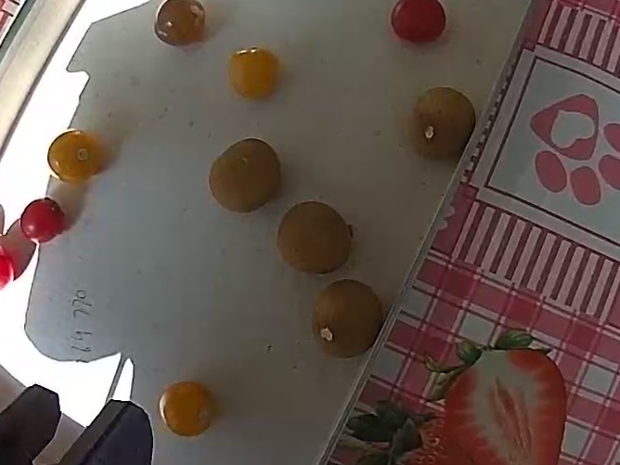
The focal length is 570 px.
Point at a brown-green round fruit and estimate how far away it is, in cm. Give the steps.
Pixel: (312, 231)
Edge pixels: (277, 237), (351, 237)
Size in pixels = 351 − 277 = 74 px
Actual size ≈ 2.7 cm
Depth = focal length × actual size / size in pixels = 570 × 2.7 / 74 = 20.8 cm
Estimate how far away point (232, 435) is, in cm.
21.4
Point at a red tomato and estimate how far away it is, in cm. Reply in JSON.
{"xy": [415, 13], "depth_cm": 21.4}
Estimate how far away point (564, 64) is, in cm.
22.7
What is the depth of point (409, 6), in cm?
21.4
